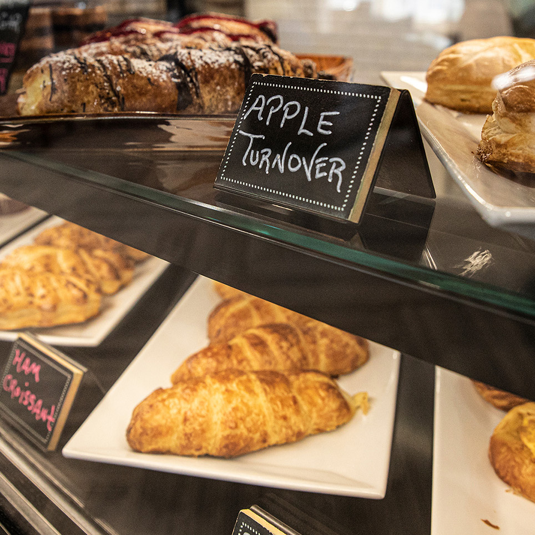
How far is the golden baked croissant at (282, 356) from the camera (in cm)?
39.9
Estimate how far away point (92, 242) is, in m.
0.55
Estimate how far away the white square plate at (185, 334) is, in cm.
35.2
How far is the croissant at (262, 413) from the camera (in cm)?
34.6
